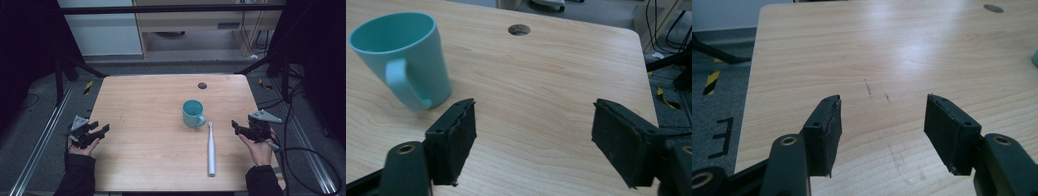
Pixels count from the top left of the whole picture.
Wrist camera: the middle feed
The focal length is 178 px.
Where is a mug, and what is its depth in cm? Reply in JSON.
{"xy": [403, 57], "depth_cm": 17.3}
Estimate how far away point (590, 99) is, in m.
0.260
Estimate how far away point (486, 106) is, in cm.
25.0
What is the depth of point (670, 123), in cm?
99.1
